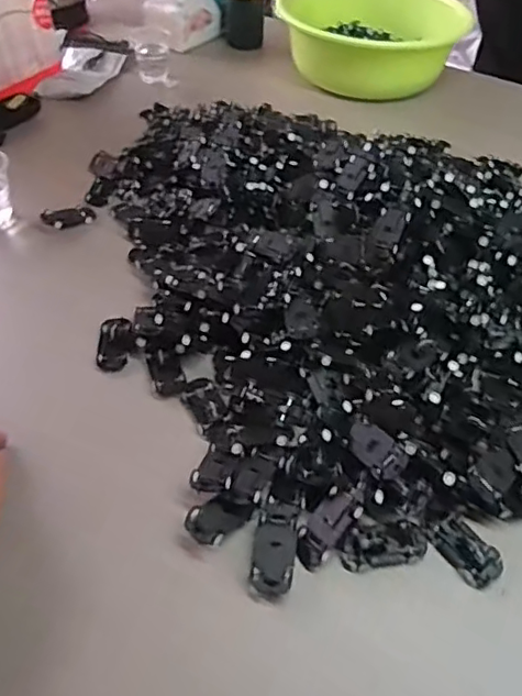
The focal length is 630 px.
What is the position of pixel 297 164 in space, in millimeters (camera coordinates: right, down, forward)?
(44, -222, 736)

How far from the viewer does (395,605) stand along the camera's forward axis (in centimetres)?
48.3

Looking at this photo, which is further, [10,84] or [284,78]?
[284,78]

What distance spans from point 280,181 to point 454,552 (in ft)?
1.45

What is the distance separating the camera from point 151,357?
0.61 metres

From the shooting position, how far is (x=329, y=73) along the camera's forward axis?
1.02 meters

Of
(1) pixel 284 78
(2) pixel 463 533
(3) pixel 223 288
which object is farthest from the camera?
(1) pixel 284 78

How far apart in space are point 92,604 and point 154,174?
0.52 metres

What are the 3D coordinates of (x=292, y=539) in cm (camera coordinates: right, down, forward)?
(2.4, 13.9, 49.4)

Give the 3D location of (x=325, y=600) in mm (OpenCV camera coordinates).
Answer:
(47, 178, 480)

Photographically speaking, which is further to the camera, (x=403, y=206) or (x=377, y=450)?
(x=403, y=206)

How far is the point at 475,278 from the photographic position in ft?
1.96

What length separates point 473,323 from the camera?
1.899ft

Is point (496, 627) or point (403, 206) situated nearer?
point (496, 627)

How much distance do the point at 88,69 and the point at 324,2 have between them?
0.45 metres

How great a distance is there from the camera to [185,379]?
598 millimetres

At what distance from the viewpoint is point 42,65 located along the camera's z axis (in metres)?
0.99

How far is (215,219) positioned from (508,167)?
44.1cm

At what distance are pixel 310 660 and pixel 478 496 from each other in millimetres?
175

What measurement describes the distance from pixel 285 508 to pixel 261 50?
938mm

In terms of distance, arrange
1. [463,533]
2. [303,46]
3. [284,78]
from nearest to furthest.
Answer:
[463,533] < [303,46] < [284,78]

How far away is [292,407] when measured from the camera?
0.56 metres

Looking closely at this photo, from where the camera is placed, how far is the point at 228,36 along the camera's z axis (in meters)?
1.15
